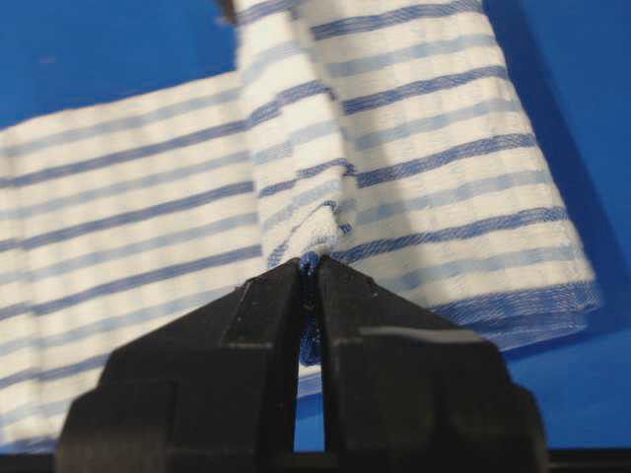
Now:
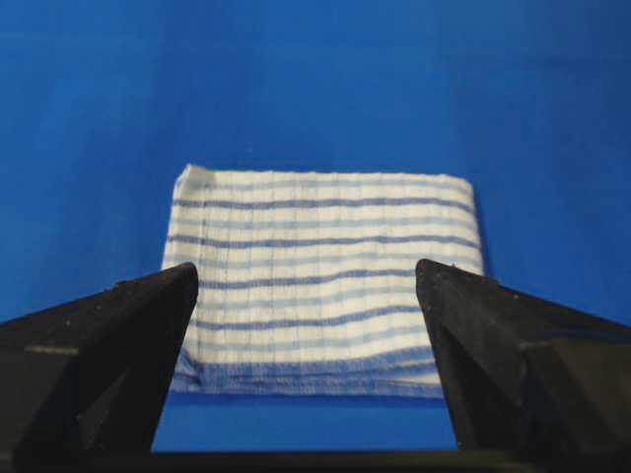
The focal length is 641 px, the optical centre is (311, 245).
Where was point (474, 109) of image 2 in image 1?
out of view
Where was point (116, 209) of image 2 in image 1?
out of view
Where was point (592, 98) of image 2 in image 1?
out of view
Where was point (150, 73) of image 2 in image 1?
out of view
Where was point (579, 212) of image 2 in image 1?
[536, 34]
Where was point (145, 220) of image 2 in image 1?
out of view
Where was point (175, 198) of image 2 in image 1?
out of view
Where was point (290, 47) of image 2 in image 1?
out of view
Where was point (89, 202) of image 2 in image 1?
out of view
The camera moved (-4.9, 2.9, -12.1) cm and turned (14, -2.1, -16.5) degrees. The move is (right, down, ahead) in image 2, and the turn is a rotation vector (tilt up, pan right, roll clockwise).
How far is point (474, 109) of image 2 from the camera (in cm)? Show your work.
Match in image 1: out of view, so can't triangulate
Estimated depth ≈ 44.5 cm
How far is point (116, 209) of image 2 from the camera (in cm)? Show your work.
Match in image 1: out of view, so can't triangulate
Estimated depth ≈ 40.5 cm
